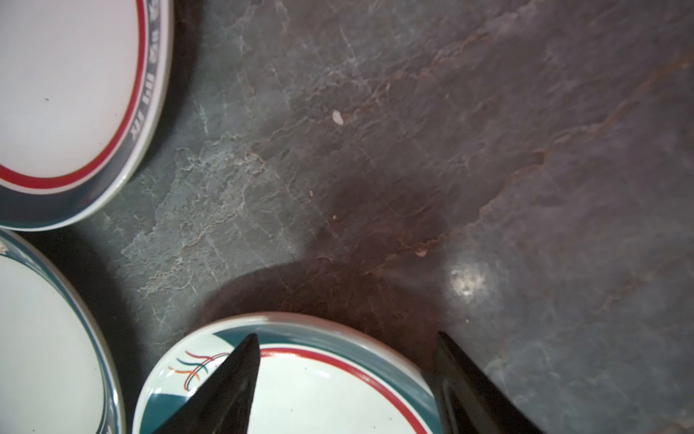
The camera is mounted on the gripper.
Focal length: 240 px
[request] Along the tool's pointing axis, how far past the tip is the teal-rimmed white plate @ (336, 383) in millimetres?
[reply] 6 millimetres
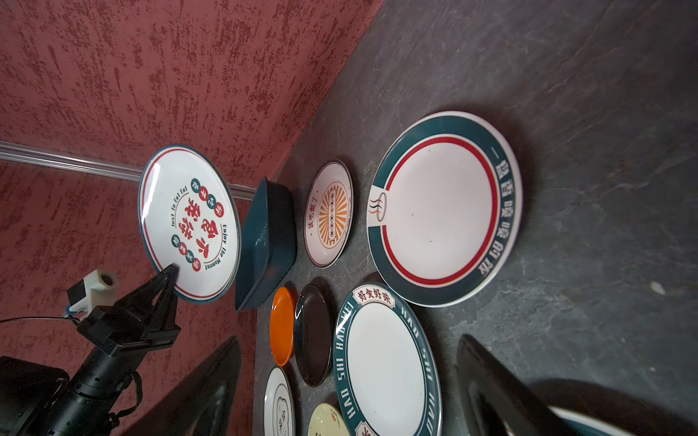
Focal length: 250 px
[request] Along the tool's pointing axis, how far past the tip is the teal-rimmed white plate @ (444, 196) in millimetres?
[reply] 165 millimetres
